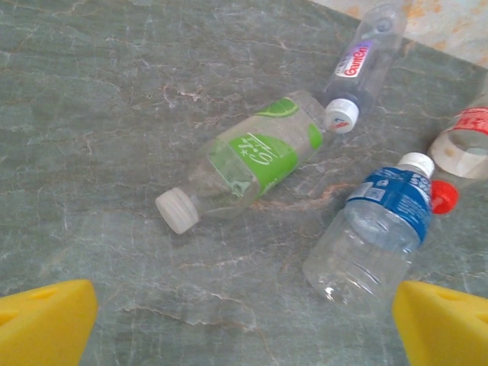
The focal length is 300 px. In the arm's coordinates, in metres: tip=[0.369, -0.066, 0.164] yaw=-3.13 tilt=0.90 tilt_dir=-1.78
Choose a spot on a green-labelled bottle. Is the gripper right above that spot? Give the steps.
Green-labelled bottle: pixel (244, 164)
Where the gripper would land: (193, 308)
Offset right in the picture ≈ 0.025 m
Offset up in the picture ≈ 0.097 m
Picture right, in the arm's axes = (cos(yaw), sin(yaw)) = (cos(-3.13), sin(-3.13)) = (-1.000, -0.012)
Picture up, in the arm's axes = (-sin(yaw), cos(yaw)) = (0.012, -1.000)
Move = offset right × picture right + offset up × picture up = 0.025 × (-1.000, -0.012) + 0.097 × (0.012, -1.000) = (-0.024, -0.097) m
Target = tip + move = (0.369, -0.066) + (-0.024, -0.097) = (0.345, -0.163) m
Length of the move = √((-0.024)² + (-0.097)²) = 0.100 m
Lined up (within 0.02 m)? 0.100 ≥ 0.02, so no
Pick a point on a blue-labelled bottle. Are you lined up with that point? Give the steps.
Blue-labelled bottle: pixel (377, 229)
Where the gripper would land: (193, 308)
Offset right in the picture ≈ 0.130 m
Offset up in the picture ≈ 0.055 m
Picture right, in the arm's axes = (cos(yaw), sin(yaw)) = (cos(-3.13), sin(-3.13)) = (-1.000, -0.012)
Picture up, in the arm's axes = (-sin(yaw), cos(yaw)) = (0.012, -1.000)
Move = offset right × picture right + offset up × picture up = 0.130 × (-1.000, -0.012) + 0.055 × (0.012, -1.000) = (-0.129, -0.057) m
Target = tip + move = (0.369, -0.066) + (-0.129, -0.057) = (0.240, -0.123) m
Length of the move = √((-0.129)² + (-0.057)²) = 0.141 m
Lined up (within 0.02 m)? 0.141 ≥ 0.02, so no
